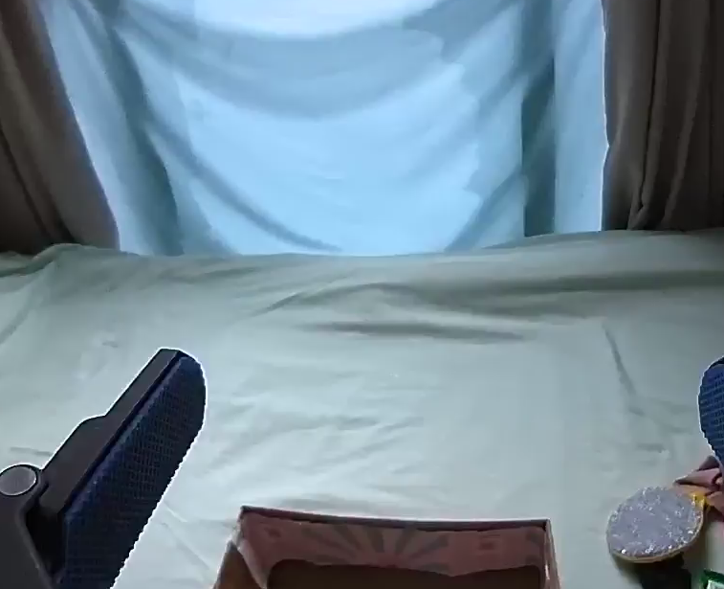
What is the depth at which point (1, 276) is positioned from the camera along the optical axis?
1.109m

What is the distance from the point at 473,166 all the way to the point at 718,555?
883mm

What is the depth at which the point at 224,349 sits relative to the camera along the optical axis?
92.6 centimetres

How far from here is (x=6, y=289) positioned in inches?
42.38

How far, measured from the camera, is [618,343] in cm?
78.9

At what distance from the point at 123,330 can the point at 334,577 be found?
612mm

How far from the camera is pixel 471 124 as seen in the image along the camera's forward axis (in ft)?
3.642

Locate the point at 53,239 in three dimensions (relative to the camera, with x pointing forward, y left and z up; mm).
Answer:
(1260, 743, 98)

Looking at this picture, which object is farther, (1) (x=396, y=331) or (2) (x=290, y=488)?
(1) (x=396, y=331)

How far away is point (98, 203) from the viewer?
1.309 m

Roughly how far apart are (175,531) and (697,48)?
1.001 metres

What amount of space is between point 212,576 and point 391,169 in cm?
86.2

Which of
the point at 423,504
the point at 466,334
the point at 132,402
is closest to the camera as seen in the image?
the point at 132,402

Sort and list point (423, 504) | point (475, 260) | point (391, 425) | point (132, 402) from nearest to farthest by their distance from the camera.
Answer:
point (132, 402), point (423, 504), point (391, 425), point (475, 260)

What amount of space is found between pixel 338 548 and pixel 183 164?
3.236 ft

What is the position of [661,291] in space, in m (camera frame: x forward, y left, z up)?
(0.843, -0.470, -0.008)

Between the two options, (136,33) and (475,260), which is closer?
(475,260)

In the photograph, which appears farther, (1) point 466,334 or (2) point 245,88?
(2) point 245,88

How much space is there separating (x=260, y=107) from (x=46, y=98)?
497mm

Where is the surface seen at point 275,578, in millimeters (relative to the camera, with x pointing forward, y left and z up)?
(590, 103, -315)

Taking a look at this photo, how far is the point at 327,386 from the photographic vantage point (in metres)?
0.836

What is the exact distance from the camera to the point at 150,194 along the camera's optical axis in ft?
4.453

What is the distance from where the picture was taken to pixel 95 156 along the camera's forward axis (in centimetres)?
127.1
